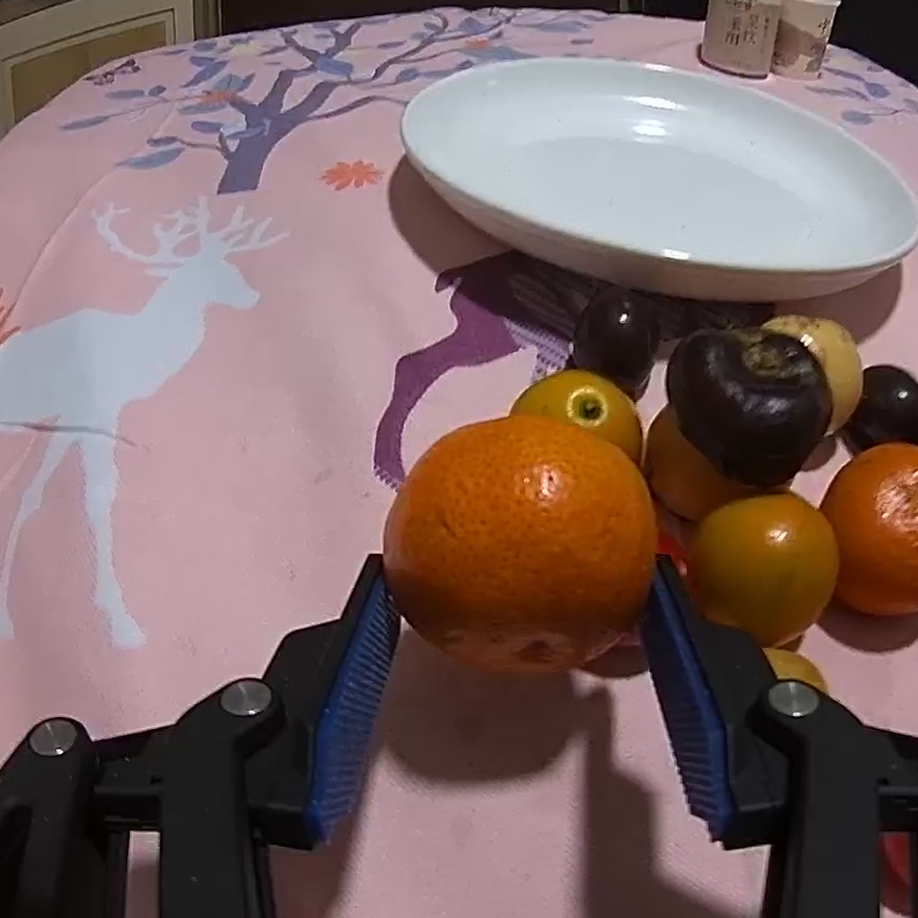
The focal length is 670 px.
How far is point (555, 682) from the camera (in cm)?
14.6
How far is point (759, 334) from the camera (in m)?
0.17
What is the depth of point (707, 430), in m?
0.15
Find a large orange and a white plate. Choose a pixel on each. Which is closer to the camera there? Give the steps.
Large orange: pixel (524, 534), depth ~ 9.5 cm
White plate: pixel (674, 183), depth ~ 32.1 cm
Comparison: 9.5 < 32.1
Answer: large orange
